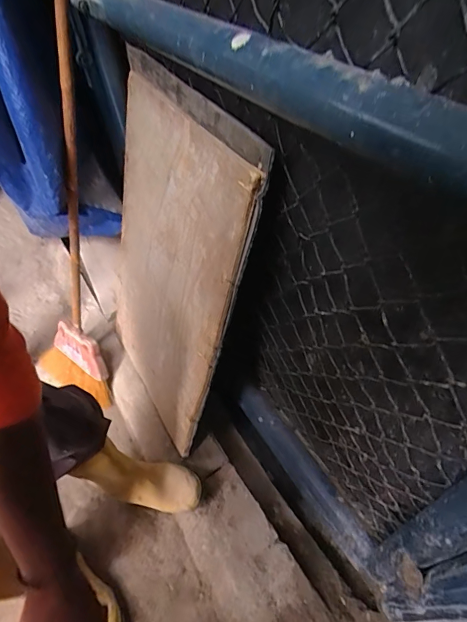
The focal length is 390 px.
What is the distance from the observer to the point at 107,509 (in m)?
0.984

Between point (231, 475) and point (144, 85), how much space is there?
0.886 m

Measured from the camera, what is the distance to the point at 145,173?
0.823 meters

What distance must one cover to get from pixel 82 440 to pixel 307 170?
54.6cm

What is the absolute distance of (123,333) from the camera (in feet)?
3.877

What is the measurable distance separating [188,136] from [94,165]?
1.973ft

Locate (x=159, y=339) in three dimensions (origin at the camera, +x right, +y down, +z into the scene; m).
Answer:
(-0.182, 0.071, 0.942)

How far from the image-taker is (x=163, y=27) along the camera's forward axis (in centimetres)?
49.4

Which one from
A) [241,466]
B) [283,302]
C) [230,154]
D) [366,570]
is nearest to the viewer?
[230,154]

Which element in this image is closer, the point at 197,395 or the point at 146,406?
the point at 197,395

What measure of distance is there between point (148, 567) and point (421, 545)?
0.645m

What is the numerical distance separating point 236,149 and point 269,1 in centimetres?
17.9

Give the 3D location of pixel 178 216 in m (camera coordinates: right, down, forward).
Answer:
(-0.102, -0.175, 0.713)

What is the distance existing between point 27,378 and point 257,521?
723 millimetres

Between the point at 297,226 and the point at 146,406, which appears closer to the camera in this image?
the point at 297,226

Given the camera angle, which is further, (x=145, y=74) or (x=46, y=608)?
(x=145, y=74)

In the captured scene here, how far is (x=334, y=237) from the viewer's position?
0.463 metres

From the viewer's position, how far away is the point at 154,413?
1.068 metres

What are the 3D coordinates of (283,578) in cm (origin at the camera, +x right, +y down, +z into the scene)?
(10.3, 56.1, 80.8)

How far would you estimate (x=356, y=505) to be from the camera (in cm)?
83.6

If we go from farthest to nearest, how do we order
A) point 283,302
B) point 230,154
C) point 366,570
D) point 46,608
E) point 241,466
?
point 241,466 → point 366,570 → point 283,302 → point 230,154 → point 46,608

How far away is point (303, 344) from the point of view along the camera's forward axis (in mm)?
676

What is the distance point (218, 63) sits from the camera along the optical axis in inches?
16.24
